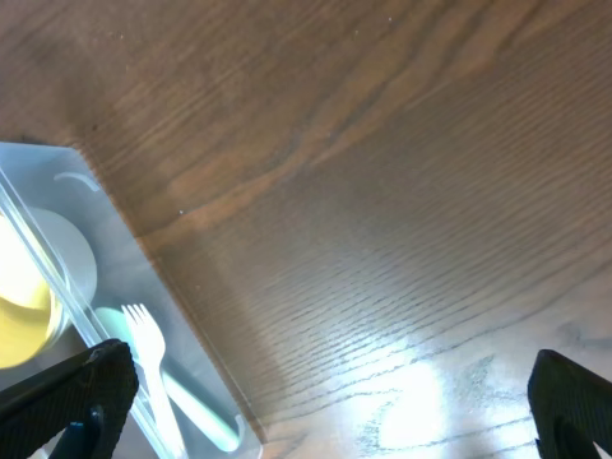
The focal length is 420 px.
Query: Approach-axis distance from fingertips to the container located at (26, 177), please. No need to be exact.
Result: Approximately 216 mm
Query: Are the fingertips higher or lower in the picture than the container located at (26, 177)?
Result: Lower
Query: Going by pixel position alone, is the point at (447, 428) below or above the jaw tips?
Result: Below
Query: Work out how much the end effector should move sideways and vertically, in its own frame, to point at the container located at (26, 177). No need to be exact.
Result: 223 mm left / 21 mm down
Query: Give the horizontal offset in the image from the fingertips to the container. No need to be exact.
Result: 223 mm left
